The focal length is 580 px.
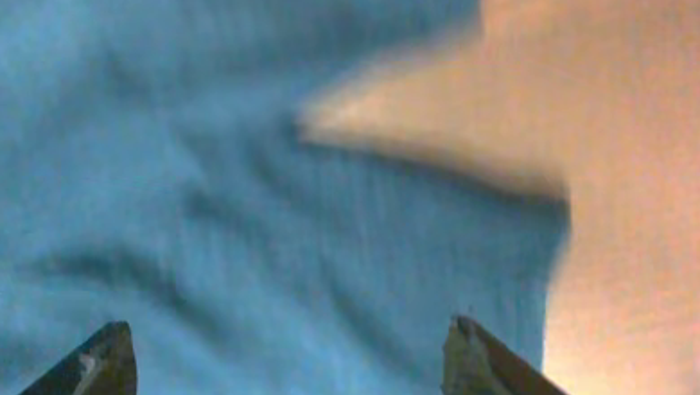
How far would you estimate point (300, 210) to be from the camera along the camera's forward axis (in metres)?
0.29

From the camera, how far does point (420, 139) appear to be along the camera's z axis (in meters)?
0.28

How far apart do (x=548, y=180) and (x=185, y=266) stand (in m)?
0.18

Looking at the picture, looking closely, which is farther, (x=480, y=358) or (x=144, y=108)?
(x=144, y=108)

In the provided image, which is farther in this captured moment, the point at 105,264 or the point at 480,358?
the point at 105,264

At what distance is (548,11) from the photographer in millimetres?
262

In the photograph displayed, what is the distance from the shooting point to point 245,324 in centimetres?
30.1

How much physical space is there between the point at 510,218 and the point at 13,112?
0.827ft

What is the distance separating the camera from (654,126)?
27.3cm

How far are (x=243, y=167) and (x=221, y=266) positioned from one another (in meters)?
0.05

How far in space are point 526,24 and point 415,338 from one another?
158mm

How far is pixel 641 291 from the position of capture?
0.29m

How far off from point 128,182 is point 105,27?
0.254 ft

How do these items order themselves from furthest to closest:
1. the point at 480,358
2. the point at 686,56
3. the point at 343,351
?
1. the point at 343,351
2. the point at 686,56
3. the point at 480,358

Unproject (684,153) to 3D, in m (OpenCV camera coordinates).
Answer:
(0.148, -0.020, 0.275)

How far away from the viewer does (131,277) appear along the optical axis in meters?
0.30

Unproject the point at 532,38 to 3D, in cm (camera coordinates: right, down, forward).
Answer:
(8.0, -7.1, 26.5)

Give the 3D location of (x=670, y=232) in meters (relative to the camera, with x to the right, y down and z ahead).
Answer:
(0.145, 0.015, 0.284)

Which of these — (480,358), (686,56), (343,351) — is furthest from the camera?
(343,351)

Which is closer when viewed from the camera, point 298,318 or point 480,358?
point 480,358

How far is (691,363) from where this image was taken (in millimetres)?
298

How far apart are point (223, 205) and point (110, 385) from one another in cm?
21.0

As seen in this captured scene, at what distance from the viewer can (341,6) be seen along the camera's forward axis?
0.26 metres
